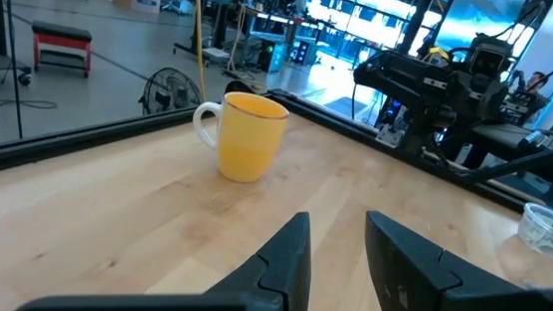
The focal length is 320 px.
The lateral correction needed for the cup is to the left.
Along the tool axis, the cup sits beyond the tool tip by 284 millimeters.
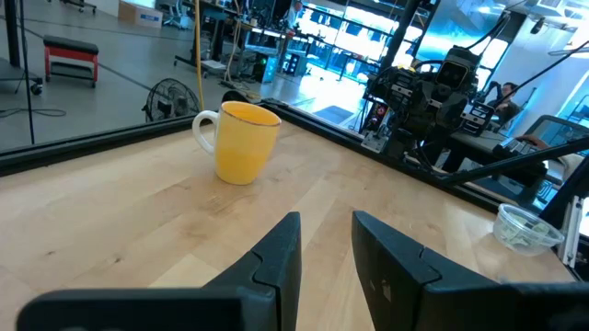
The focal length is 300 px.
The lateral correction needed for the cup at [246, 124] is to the left.
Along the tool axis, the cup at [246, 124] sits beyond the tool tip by 283 millimeters.
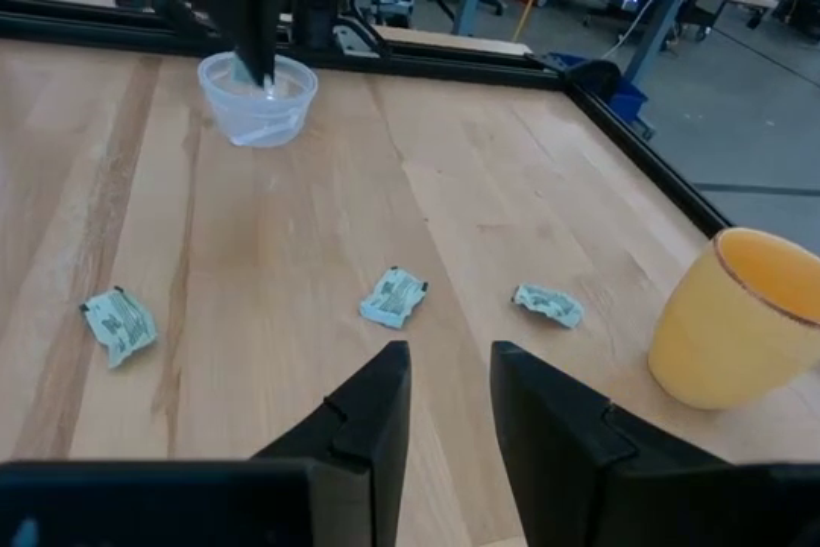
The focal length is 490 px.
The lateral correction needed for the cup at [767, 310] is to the right.
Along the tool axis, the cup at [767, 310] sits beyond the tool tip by 143 millimeters.
